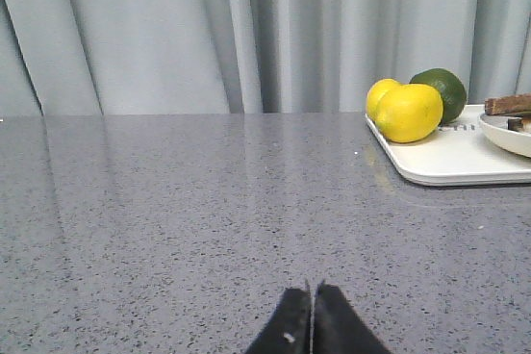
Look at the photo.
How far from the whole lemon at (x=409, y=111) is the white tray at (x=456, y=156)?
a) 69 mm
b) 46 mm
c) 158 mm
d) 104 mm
a
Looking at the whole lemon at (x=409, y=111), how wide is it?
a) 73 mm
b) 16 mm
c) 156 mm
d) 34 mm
a
